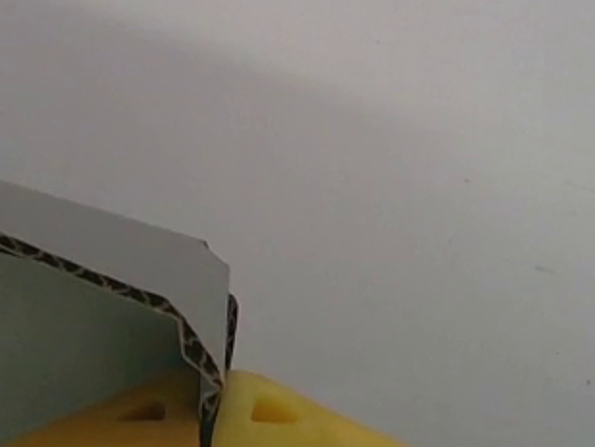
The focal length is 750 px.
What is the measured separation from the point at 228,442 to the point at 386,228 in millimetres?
164

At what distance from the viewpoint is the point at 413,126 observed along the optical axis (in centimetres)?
25.0

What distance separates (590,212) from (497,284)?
0.143 feet

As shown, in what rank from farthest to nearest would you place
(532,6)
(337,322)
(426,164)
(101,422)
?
(532,6) > (426,164) > (337,322) > (101,422)

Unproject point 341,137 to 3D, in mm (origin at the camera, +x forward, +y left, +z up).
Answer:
(241, -14, 28)

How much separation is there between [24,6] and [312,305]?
0.129 m

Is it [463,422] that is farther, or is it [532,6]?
[532,6]

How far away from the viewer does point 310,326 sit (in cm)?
22.1

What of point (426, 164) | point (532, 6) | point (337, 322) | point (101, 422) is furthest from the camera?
point (532, 6)

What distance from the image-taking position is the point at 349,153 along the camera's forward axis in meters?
0.240

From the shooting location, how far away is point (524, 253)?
0.808 feet

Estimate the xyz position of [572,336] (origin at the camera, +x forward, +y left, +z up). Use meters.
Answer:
(0.242, -0.082, -0.033)

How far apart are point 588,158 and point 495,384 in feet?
0.279

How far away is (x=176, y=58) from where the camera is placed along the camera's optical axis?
0.768ft

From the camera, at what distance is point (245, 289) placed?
0.219m

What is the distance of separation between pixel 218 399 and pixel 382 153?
16.7 cm

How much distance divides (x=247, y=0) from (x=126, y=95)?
0.180ft

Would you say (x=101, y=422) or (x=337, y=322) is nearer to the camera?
(x=101, y=422)

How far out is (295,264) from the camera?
0.225 metres

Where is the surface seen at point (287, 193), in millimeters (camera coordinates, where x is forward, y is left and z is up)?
(231, 3, 9)

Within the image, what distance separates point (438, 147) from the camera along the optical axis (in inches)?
9.82

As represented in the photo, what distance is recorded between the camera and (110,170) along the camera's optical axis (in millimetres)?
218

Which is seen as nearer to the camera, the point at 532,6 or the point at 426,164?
the point at 426,164
